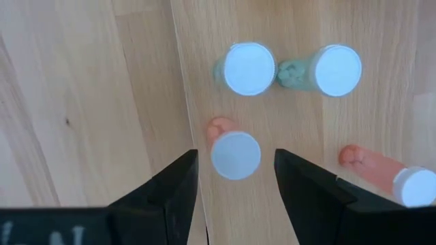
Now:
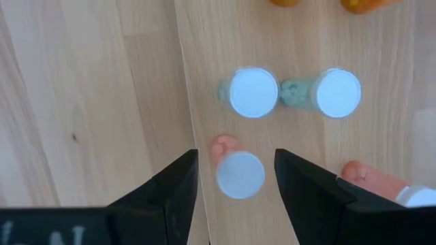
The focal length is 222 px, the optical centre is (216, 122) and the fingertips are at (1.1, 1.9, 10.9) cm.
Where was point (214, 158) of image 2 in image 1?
[210, 141]
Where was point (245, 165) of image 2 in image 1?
[241, 145]
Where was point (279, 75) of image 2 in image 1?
[277, 54]
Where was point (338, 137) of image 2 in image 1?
[337, 117]
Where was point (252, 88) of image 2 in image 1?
[248, 63]
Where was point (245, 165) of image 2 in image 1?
[241, 146]
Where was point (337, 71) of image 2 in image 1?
[337, 47]
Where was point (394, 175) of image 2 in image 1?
[391, 156]
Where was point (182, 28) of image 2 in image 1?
[176, 4]
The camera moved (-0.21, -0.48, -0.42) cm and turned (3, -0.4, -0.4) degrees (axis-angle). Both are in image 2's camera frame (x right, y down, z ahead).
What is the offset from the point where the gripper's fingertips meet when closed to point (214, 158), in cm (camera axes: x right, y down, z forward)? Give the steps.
Same point in image 1: (210, 141)
Lens distortion: small
With the camera's turn undone = (210, 141) rotated by (-3, 0.4, 0.4) degrees = (211, 153)
Disparity in y = 153 − 158 = -5 px, too small to triangulate
Depth ≈ 17.9 cm
Right of the camera = (x − centre x) × depth ÷ focal length = (214 − 216) × 17.9 ÷ 222 = -0.2 cm
Down from the camera = (y − centre y) × depth ÷ focal length = (158 − 122) × 17.9 ÷ 222 = 2.9 cm
From the fingertips = (right, down, depth) − fingertips = (-0.2, 2.9, 17.9) − (1.1, 1.9, 10.9) = (-1.3, 1.0, 7.0) cm
Between the fingers? no
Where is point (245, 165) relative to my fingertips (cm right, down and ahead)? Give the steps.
Same point in image 1: (241, 145)
Lens distortion: small
With the camera's turn undone = (241, 145) rotated by (-3, 0.4, 0.4) degrees = (243, 157)
Disparity in y = 157 − 165 = -8 px, too small to triangulate
Depth ≈ 11.7 cm
Right of the camera = (x − centre x) × depth ÷ focal length = (245 − 216) × 11.7 ÷ 222 = 1.5 cm
Down from the camera = (y − centre y) × depth ÷ focal length = (165 − 122) × 11.7 ÷ 222 = 2.3 cm
From the fingertips = (right, down, depth) − fingertips = (1.5, 2.3, 11.7) − (1.1, 1.9, 10.9) = (0.4, 0.4, 0.8) cm
Between the fingers? maybe
